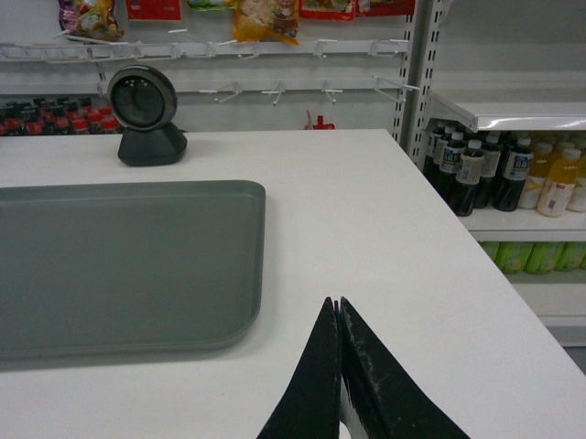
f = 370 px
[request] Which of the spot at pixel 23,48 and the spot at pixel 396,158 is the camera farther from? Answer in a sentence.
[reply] The spot at pixel 23,48 is deeper.
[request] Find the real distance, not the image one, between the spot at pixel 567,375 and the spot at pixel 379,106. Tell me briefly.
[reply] Approximately 41.5 in.
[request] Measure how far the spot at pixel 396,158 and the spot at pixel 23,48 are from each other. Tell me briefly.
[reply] 43.9 in or so.
